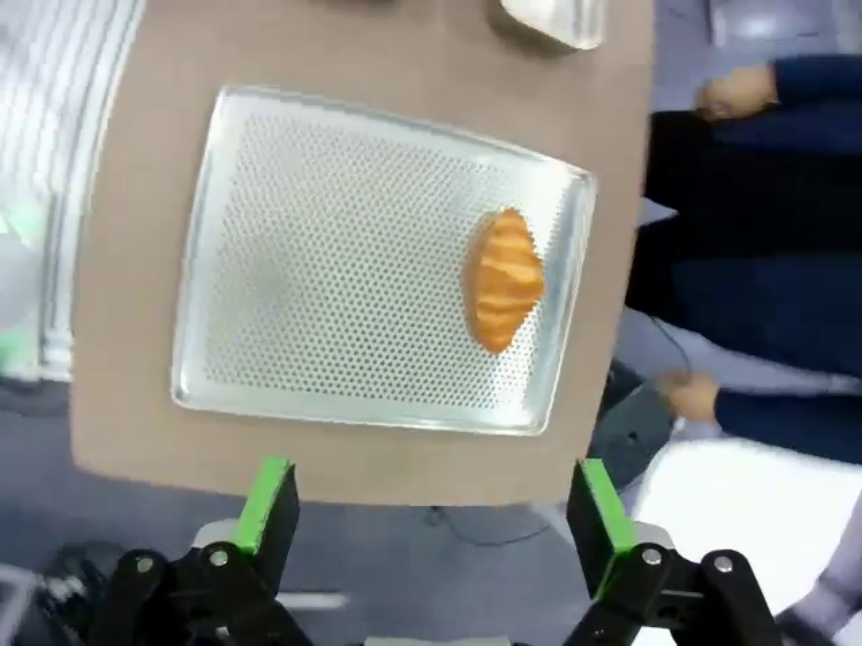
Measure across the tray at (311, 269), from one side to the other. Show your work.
Physical size ≈ 30.8 cm
Edges: (353, 425), (409, 121)
Apparent size = √((409 - 353)² + (425 - 121)²) = 309 px
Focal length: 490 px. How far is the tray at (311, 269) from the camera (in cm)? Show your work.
Distance from the camera = focal length · physical size / apparent size = 490 · 30.8 / 309 = 48.8 cm
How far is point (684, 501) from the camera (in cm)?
70.3
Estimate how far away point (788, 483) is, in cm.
82.1
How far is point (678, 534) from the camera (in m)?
0.719
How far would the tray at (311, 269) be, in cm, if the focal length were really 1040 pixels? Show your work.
Distance from the camera = focal length · physical size / apparent size = 1040 · 30.8 / 309 = 103.7 cm
